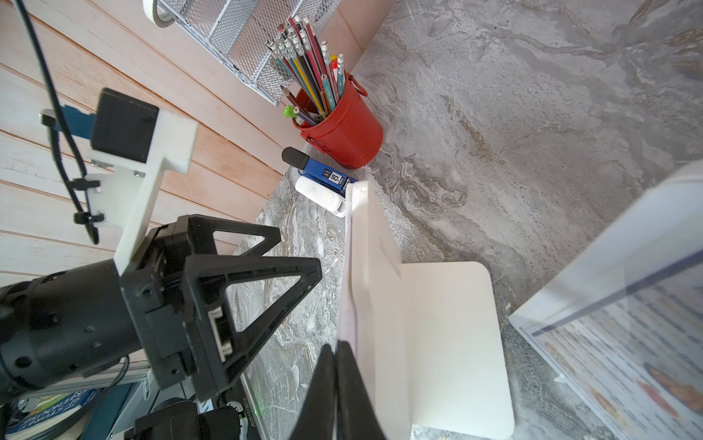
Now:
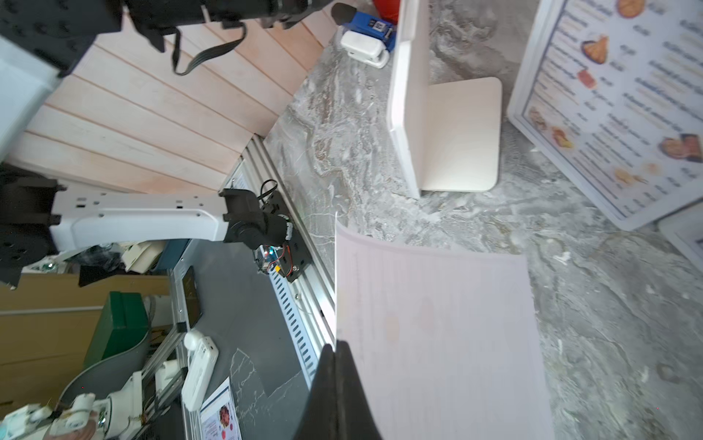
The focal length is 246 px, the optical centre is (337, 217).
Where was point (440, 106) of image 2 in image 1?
[418, 281]
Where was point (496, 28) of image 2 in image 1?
[468, 195]
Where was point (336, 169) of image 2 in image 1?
[300, 343]
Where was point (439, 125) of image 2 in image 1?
[421, 309]
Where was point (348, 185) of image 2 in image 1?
hidden
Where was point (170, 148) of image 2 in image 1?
hidden
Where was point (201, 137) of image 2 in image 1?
hidden
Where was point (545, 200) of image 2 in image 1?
out of view
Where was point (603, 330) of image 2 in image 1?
out of view
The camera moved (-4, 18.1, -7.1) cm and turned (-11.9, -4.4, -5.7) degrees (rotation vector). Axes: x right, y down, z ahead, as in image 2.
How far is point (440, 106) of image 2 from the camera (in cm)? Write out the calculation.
Same point in image 1: (418, 281)
Lens distortion: small, but non-square pixels can throw off triangulation
Depth ≈ 37.6 cm
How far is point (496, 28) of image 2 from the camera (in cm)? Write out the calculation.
Same point in image 1: (468, 195)
Lens distortion: small, but non-square pixels can throw off triangulation
Depth ≈ 34.6 cm
